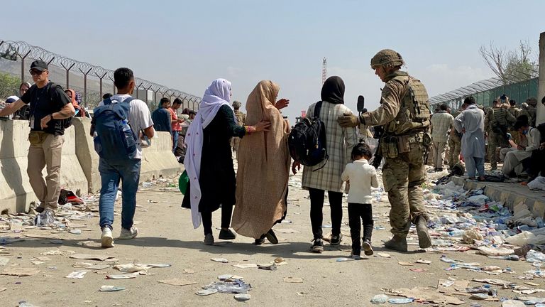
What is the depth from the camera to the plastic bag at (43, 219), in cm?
807.8
